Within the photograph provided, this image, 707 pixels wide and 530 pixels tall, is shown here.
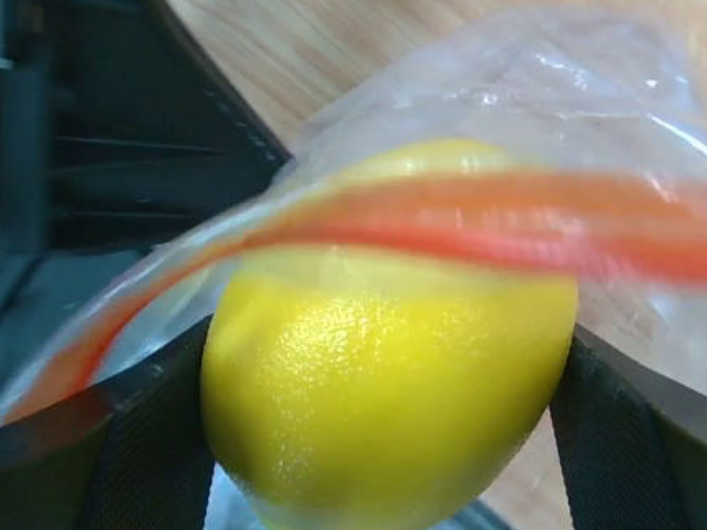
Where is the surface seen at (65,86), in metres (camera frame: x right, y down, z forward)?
(-0.062, -0.039, 0.141)

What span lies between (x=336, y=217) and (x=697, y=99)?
15.3 centimetres

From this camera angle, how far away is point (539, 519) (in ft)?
0.71

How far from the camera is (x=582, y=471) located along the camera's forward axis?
0.12 metres

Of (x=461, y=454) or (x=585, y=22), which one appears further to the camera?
(x=585, y=22)

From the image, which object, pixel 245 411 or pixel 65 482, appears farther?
pixel 245 411

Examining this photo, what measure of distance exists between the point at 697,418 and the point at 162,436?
0.08 meters

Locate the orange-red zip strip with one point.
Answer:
(534, 231)

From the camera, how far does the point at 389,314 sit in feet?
0.34

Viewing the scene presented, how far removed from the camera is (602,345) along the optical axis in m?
0.12

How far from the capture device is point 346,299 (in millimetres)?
107

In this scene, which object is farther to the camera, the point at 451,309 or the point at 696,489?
the point at 451,309

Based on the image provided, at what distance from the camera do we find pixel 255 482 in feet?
0.36

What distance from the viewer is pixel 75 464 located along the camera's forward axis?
0.08m

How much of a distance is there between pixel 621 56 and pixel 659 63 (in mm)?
13

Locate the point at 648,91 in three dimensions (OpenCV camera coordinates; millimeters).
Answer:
(99, -58, 207)

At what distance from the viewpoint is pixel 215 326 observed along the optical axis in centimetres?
12.0

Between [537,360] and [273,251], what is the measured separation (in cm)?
5.1
